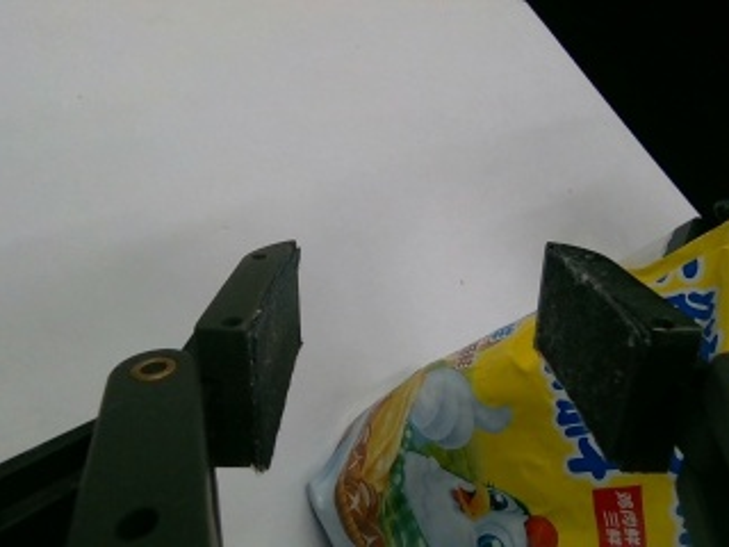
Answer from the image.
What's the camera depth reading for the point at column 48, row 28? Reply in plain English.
Measured from the camera, the point at column 48, row 28 is 0.244 metres away.

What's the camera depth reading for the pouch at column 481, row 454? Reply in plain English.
Measured from the camera, the pouch at column 481, row 454 is 0.146 metres away.

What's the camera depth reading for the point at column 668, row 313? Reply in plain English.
Measured from the camera, the point at column 668, row 313 is 0.074 metres away.

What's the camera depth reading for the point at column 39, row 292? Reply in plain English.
Measured from the camera, the point at column 39, row 292 is 0.187 metres away.

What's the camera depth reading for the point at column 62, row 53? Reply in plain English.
Measured from the camera, the point at column 62, row 53 is 0.242 metres away.

